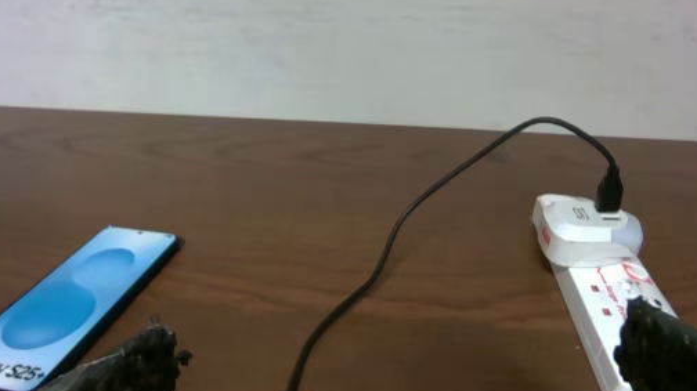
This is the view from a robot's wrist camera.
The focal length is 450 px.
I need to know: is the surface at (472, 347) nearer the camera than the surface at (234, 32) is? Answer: Yes
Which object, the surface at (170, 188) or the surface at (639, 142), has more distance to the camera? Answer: surface at (639, 142)
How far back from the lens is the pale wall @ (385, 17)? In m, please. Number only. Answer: 0.536
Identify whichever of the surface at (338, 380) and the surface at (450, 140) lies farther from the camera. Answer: surface at (450, 140)
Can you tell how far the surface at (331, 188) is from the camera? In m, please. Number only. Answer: 0.469
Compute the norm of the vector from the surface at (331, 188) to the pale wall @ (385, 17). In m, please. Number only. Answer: 0.226
